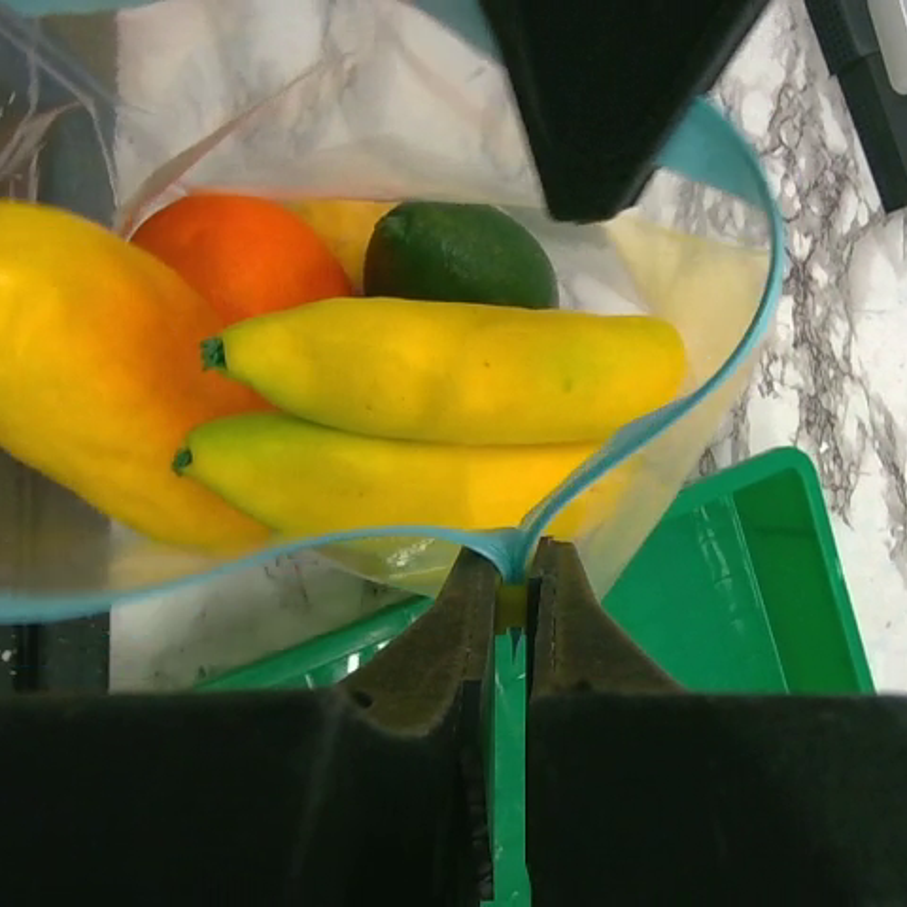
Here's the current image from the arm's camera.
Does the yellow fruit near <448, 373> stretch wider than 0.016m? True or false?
True.
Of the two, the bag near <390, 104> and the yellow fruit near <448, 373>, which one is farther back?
The bag.
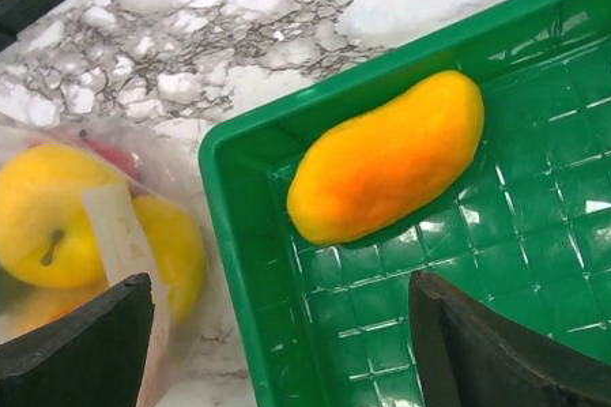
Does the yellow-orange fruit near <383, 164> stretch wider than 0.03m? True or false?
True.
